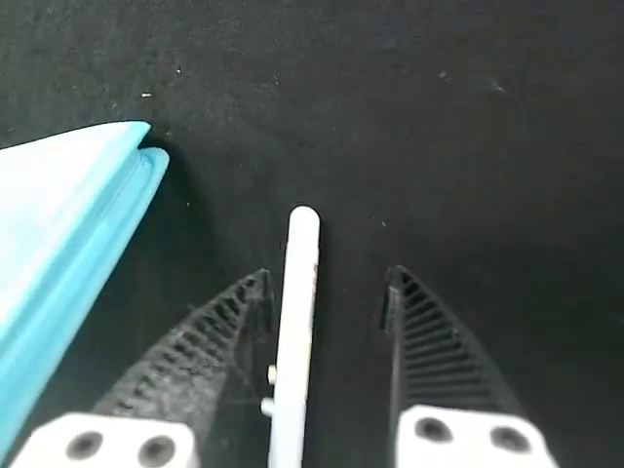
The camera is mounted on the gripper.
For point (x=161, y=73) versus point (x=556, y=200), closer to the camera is point (x=556, y=200).
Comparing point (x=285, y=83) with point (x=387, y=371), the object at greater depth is point (x=285, y=83).
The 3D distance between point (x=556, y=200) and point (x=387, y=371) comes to 9.0 cm.
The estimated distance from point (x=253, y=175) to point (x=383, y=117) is 6.2 cm.
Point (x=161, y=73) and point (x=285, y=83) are 6.6 cm apart.
